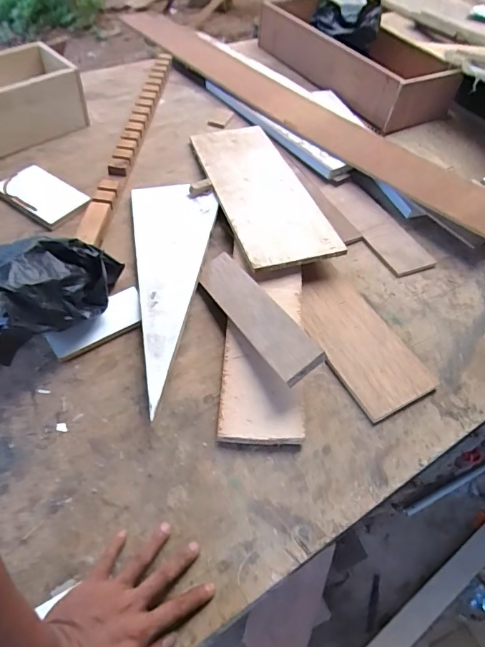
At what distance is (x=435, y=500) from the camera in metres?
1.30

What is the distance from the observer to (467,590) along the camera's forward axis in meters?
1.19

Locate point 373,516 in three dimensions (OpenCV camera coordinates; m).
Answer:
(0.372, 0.548, 1.260)

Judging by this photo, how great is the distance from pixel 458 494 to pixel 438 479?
0.208 ft

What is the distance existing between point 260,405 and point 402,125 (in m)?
0.85

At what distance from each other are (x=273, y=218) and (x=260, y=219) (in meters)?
0.03

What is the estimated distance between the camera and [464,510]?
4.286ft

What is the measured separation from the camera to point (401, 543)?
1262mm

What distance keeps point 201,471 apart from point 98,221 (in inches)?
19.70

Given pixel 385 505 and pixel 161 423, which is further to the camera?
pixel 385 505

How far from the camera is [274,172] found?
2.872ft

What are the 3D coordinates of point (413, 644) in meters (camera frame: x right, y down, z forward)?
(0.430, 0.807, 1.119)

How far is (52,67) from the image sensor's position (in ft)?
3.03

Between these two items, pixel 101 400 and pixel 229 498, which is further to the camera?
pixel 101 400

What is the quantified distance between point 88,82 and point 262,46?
48.8 cm

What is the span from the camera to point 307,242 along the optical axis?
2.402ft

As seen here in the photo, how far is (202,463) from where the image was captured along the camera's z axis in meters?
0.57

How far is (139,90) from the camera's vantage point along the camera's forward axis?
1.09 metres

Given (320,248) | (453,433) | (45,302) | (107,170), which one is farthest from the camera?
(107,170)

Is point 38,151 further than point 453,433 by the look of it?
Yes

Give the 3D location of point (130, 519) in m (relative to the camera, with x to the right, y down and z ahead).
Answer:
(-0.133, 0.234, 0.530)

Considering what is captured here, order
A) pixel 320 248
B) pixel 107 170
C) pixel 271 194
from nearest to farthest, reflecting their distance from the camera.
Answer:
pixel 320 248, pixel 271 194, pixel 107 170

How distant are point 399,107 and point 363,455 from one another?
831 millimetres
